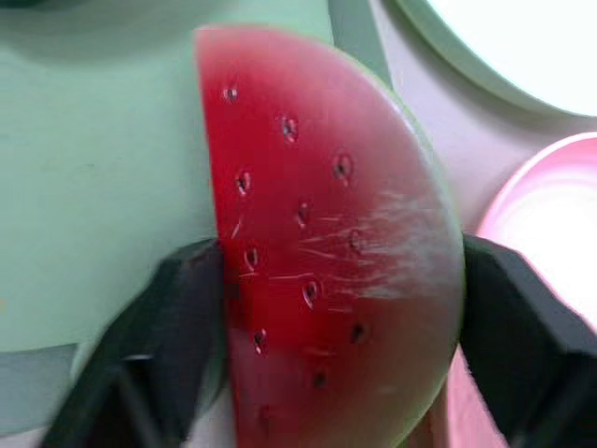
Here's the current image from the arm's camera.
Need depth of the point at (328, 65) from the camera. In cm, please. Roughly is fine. 8 centimeters
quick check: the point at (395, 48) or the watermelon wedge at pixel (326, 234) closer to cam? The watermelon wedge at pixel (326, 234)
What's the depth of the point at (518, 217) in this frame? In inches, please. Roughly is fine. 6 inches
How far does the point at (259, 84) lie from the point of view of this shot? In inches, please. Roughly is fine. 4 inches
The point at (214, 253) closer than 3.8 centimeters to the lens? No
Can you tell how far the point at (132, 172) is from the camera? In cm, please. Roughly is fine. 10 centimeters
